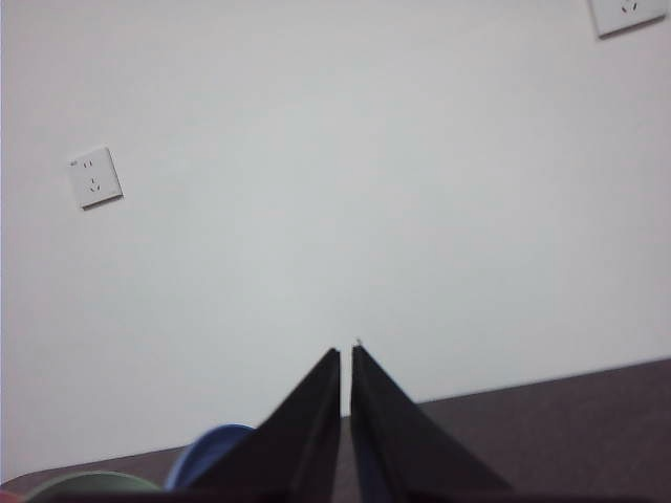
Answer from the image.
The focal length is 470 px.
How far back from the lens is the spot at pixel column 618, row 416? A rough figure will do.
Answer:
About 58 cm.
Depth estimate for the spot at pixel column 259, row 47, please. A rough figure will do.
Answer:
About 78 cm.
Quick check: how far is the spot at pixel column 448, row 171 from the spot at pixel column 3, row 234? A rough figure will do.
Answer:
About 85 cm.
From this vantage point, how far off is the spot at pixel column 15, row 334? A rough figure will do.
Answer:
About 94 cm.
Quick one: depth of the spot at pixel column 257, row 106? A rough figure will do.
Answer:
About 79 cm.
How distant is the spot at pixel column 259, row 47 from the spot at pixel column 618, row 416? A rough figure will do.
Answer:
About 74 cm.
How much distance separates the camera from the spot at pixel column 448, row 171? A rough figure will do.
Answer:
About 73 cm.
